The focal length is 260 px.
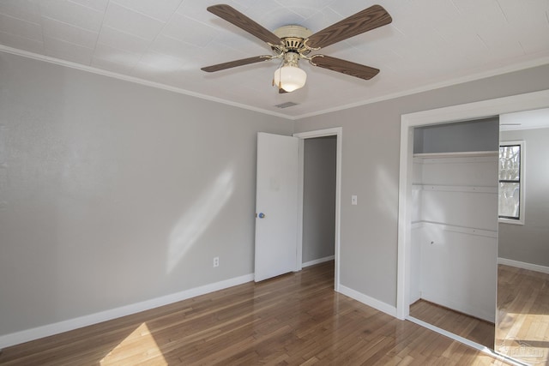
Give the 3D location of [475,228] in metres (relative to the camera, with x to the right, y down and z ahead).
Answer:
(2.27, 0.51, 2.99)

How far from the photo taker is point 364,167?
3.30m

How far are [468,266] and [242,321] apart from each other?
8.62ft

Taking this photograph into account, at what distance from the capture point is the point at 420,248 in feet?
11.1

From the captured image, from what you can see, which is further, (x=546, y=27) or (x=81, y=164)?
(x=81, y=164)

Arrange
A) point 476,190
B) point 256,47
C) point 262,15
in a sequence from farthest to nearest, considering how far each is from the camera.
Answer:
1. point 476,190
2. point 256,47
3. point 262,15

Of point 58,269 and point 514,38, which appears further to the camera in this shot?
point 58,269

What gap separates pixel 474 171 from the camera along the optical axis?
3.01 metres

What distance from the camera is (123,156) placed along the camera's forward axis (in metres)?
2.78

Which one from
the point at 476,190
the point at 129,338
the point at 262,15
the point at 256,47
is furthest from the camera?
the point at 476,190

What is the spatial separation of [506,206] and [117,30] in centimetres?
347

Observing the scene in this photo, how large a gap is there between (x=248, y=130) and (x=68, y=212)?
7.43 feet

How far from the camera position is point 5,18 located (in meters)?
1.79

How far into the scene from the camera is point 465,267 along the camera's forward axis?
305cm

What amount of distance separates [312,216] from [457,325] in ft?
7.87

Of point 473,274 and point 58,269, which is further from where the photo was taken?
point 473,274

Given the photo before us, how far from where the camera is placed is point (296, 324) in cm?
273

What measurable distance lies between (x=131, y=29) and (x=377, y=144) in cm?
266

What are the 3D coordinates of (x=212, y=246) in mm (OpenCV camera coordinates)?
(-805, 821, 3418)

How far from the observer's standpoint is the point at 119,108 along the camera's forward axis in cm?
274

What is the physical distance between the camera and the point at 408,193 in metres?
2.92

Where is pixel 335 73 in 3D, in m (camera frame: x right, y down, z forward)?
(0.57, -1.02, 2.45)

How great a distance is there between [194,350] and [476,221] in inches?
127
